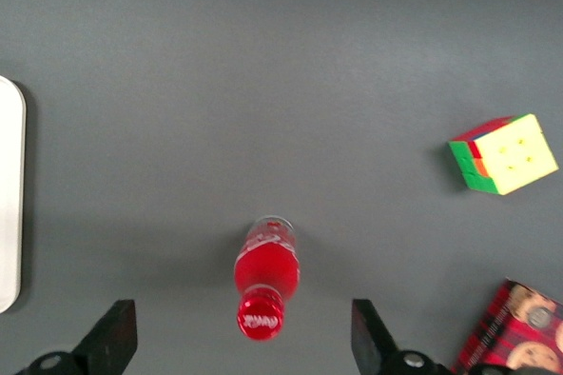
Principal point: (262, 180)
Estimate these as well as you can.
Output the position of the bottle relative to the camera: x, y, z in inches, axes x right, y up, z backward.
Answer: (0.1, -2.6, -10.4)
